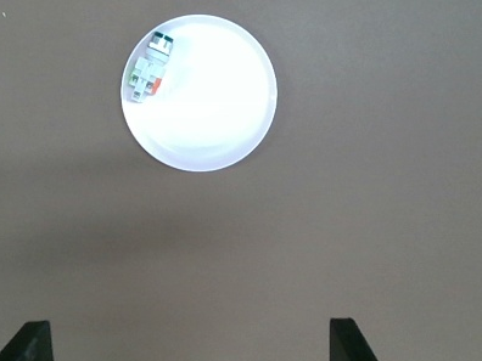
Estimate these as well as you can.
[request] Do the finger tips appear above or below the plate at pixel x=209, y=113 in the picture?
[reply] The finger tips appear below the plate at pixel x=209, y=113 in the picture.
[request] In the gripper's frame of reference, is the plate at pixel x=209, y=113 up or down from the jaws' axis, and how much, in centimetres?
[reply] The gripper's vertical error to the plate at pixel x=209, y=113, expressed in its own frame, is 6.5 centimetres up.
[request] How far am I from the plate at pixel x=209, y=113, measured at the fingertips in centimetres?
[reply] The gap from the gripper tips to the plate at pixel x=209, y=113 is around 42.8 centimetres.
